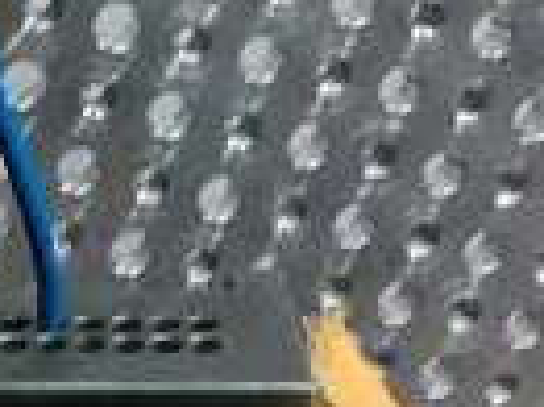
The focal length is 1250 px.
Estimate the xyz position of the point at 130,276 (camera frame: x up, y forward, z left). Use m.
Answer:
(-0.014, 0.241, 0.027)

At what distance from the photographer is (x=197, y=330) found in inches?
4.74

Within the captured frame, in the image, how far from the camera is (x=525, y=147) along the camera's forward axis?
0.842ft

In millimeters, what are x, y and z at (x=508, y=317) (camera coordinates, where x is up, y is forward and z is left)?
(-23, 269, -48)

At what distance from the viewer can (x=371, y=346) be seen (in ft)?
0.860

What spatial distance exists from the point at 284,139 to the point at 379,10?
2.9cm

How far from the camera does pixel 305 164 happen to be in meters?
0.244

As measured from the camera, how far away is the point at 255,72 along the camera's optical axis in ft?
0.770

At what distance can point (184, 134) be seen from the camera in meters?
0.235

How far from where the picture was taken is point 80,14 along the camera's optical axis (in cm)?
22.1

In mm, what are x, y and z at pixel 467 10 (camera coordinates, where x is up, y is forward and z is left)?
(36, 243, -36)

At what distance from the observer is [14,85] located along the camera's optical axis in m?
0.223

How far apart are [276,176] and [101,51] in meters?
0.043

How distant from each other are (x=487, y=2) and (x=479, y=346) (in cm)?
7.2

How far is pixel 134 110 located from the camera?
23.0 centimetres

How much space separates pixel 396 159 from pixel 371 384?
12.9cm
